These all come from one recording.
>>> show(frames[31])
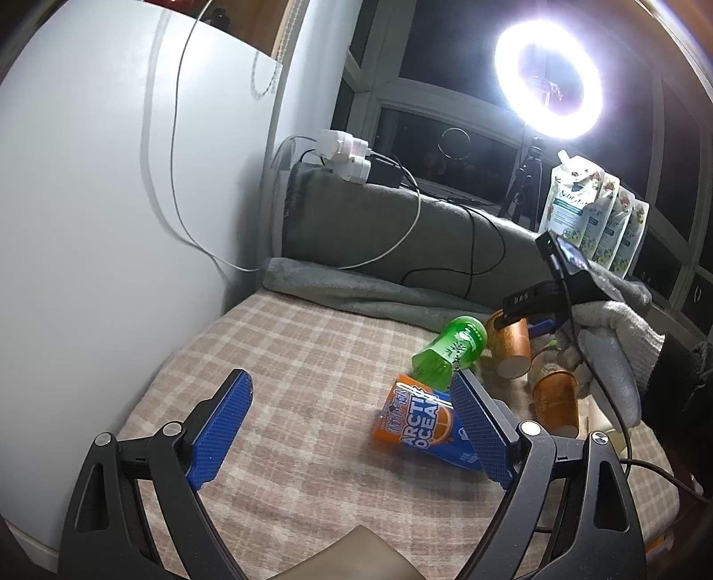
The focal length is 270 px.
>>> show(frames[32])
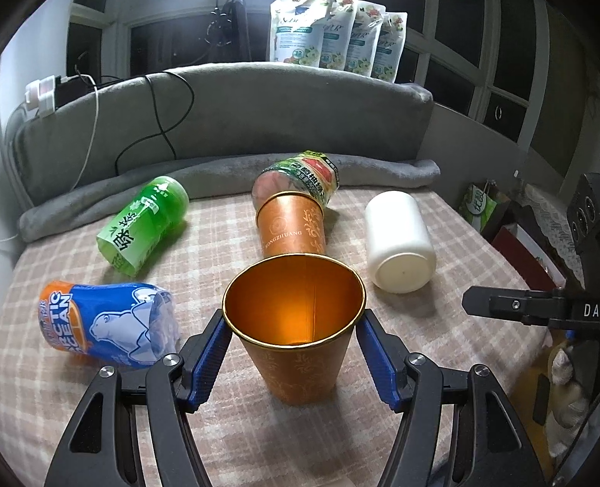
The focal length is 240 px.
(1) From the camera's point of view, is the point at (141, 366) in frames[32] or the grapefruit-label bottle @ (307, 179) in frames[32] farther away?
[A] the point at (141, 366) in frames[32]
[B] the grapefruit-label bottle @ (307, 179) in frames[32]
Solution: [B] the grapefruit-label bottle @ (307, 179) in frames[32]
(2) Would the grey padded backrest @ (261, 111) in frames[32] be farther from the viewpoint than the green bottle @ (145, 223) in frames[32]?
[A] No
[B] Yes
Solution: [B] Yes
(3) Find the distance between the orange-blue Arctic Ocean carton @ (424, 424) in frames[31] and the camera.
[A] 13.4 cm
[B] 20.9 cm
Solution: [B] 20.9 cm
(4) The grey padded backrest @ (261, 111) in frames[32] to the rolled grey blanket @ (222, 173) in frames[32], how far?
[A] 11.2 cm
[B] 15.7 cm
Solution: [A] 11.2 cm
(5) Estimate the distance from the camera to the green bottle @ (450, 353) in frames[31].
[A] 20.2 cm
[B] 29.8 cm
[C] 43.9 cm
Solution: [B] 29.8 cm
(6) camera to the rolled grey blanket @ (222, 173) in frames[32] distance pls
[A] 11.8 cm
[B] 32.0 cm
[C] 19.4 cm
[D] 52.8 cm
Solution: [B] 32.0 cm
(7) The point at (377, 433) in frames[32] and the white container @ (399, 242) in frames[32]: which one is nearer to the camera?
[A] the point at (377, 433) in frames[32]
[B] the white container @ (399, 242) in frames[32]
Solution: [A] the point at (377, 433) in frames[32]
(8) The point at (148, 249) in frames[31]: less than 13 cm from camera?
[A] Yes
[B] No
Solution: [B] No
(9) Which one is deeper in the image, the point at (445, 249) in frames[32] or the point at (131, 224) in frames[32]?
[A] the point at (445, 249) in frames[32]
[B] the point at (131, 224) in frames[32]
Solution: [A] the point at (445, 249) in frames[32]
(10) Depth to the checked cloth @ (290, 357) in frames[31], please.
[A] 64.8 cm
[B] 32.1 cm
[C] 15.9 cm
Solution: [B] 32.1 cm
